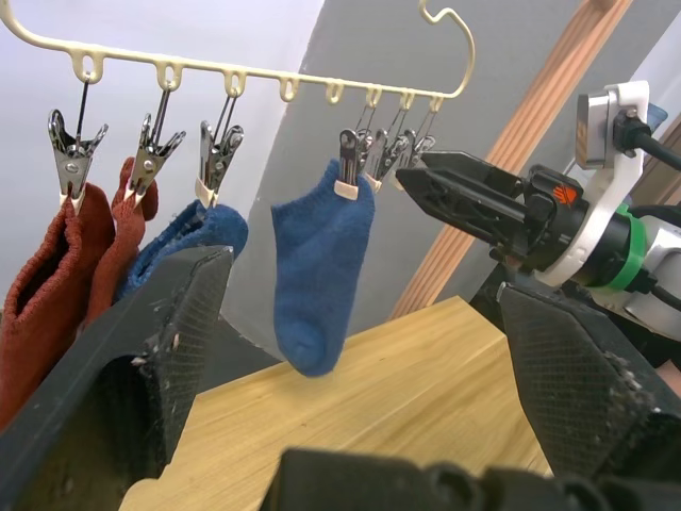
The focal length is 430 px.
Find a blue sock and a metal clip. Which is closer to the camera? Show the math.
Blue sock: pixel (322, 228), depth ~ 32.8 cm
Metal clip: pixel (152, 154), depth ~ 20.8 cm
Depths: 20.8 < 32.8
Closer: metal clip
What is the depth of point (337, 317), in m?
0.377
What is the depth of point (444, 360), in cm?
54.6
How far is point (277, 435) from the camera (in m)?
0.388
